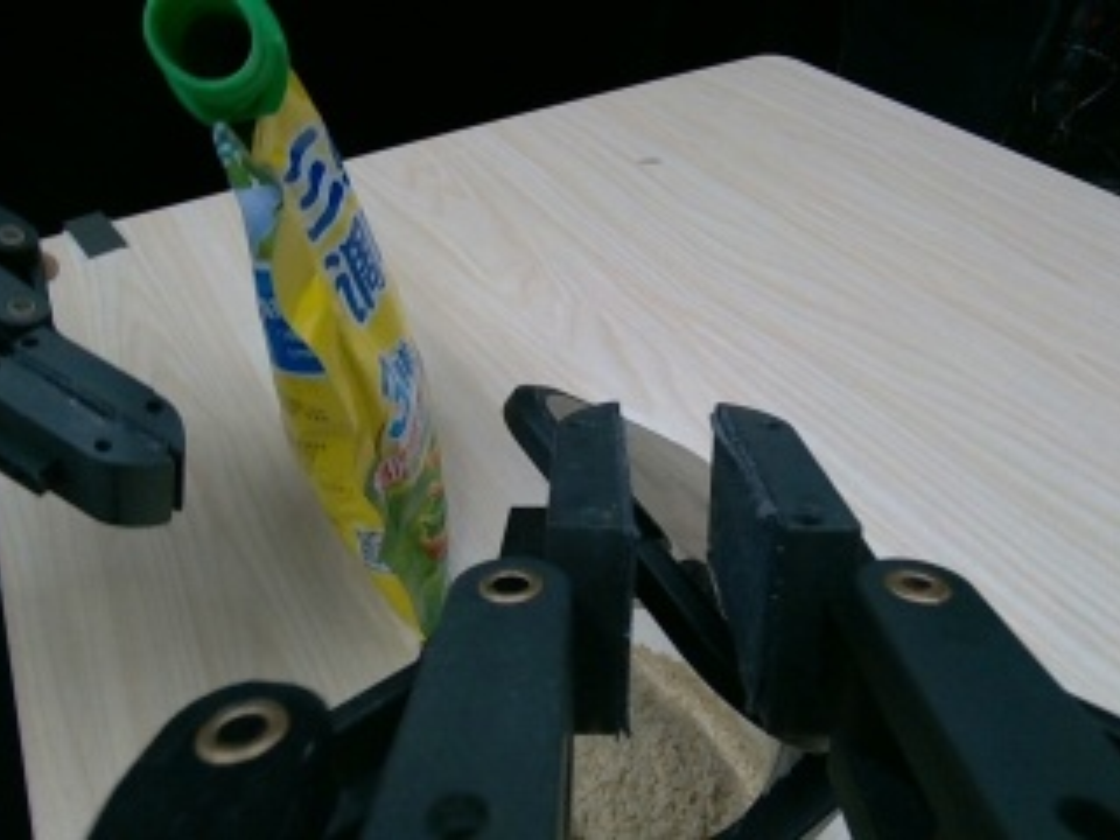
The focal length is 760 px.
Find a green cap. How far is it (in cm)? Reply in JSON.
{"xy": [218, 43], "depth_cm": 12.3}
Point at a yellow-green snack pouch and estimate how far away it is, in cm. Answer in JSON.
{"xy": [341, 348], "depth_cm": 16.8}
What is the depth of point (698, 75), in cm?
59.6
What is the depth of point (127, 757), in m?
0.219
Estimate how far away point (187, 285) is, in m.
0.387
